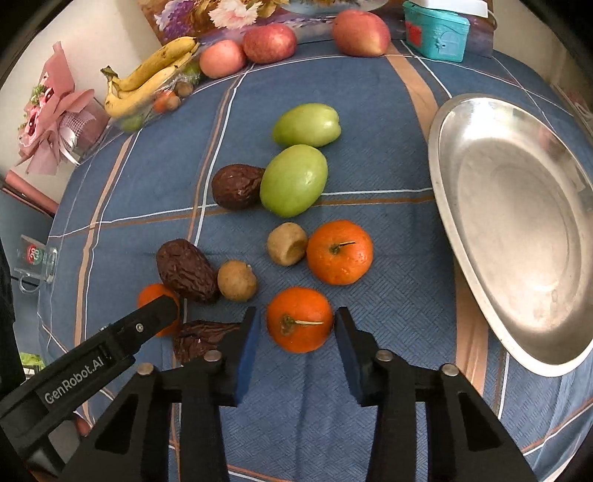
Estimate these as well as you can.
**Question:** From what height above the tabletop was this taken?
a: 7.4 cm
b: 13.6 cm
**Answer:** b

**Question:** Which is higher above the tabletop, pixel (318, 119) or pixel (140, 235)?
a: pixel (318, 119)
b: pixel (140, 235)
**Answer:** a

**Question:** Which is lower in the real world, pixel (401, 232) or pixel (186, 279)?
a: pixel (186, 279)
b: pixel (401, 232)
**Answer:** b

